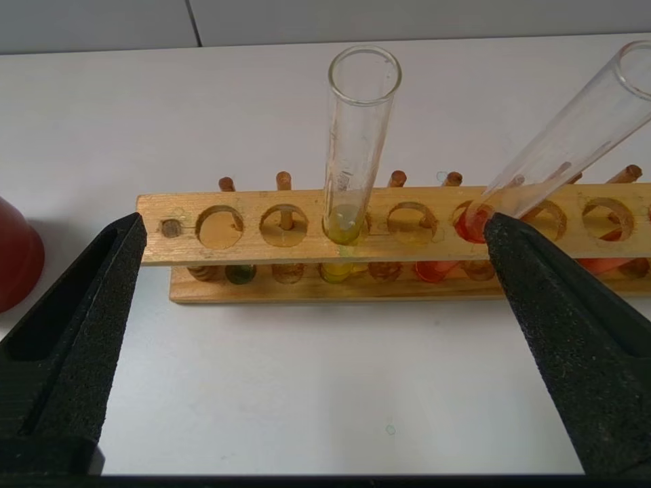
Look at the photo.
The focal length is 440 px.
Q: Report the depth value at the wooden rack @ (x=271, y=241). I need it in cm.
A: I'd say 20.8 centimetres.
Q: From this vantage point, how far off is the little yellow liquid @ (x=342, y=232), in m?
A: Its depth is about 0.197 metres.
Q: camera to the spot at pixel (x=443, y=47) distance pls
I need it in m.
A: 0.371 metres from the camera.
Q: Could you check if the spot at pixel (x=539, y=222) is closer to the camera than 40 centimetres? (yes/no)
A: Yes.
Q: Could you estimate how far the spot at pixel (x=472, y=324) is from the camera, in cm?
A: I'd estimate 28.7 centimetres.
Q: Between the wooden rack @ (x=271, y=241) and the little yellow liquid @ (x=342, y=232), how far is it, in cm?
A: Roughly 3.5 centimetres in a straight line.
